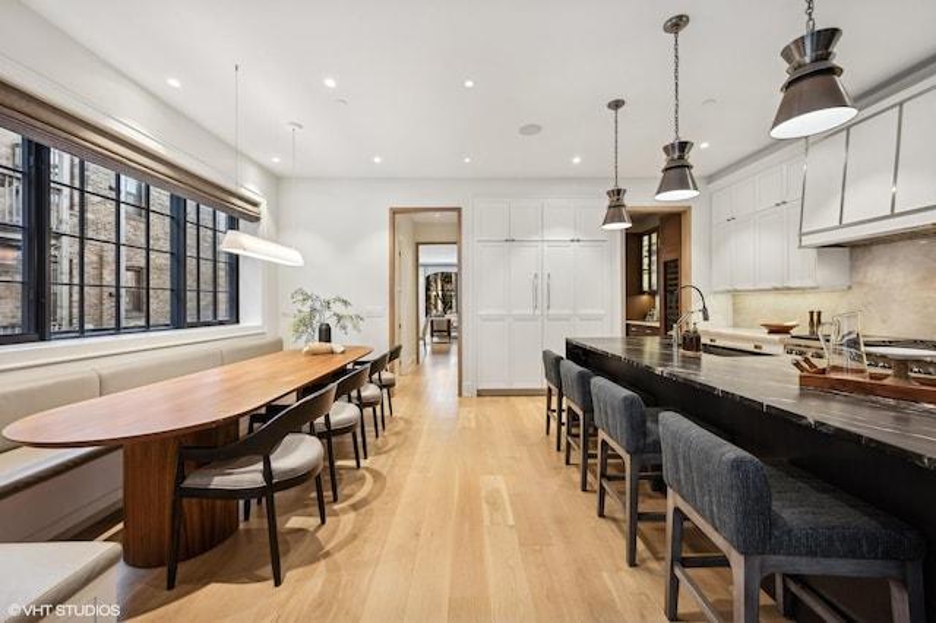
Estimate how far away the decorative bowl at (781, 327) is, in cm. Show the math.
Endpoints: (760, 326), (799, 324)
Real size ≈ 37.6 cm
Apparent size = √((799 − 760)² + (326 − 324)²) = 39 px
Focal length ≈ 400 px
Depth = focal length × real size ÷ apparent size = 400 × 37.6 ÷ 39 = 385.6 cm
